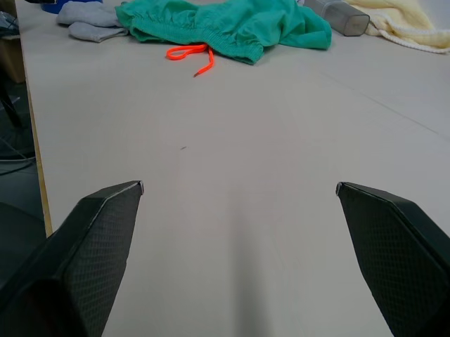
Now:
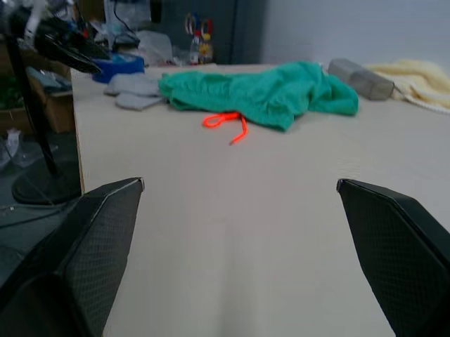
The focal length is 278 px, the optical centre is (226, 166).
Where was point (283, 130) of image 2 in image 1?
[252, 62]
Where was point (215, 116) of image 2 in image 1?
[180, 48]
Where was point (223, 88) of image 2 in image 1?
[188, 18]
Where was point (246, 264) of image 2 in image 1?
[204, 183]
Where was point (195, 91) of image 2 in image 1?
[158, 20]
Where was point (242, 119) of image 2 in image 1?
[209, 50]
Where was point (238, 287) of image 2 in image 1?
[195, 203]
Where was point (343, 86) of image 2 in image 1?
[317, 18]
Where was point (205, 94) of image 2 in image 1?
[169, 24]
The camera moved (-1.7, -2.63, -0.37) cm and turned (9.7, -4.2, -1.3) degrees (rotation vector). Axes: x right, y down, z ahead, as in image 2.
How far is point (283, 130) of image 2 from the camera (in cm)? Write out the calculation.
In image 1: (252, 62)
Lens distortion: small
Without the rotation = (252, 62) rotated by (-9.7, 4.2, 1.3) degrees = (273, 113)
Disparity in y = 113 - 130 = -17 px
Pixels from centre = 113 - 166 = -53 px
Depth = (focal length * move down - pixels from centre * move ahead) / disparity = (278 * (-2.63) - (-53) * (-0.37)) / (-17) = (-731.14 - 19.61) / (-17) = -750.75 / (-17) = 44.2 cm
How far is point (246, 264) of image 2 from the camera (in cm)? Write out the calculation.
In image 1: (204, 183)
Lens distortion: small
Without the rotation = (204, 183) rotated by (-9.7, 4.2, 1.3) degrees = (223, 231)
Disparity in y = 231 - 264 = -33 px
Pixels from centre = 231 - 166 = 65 px
Depth = (focal length * move down - pixels from centre * move ahead) / disparity = (278 * (-2.63) - 65 * (-0.37)) / (-33) = (-731.14 - (-24.05)) / (-33) = -707.09 / (-33) = 21.4 cm
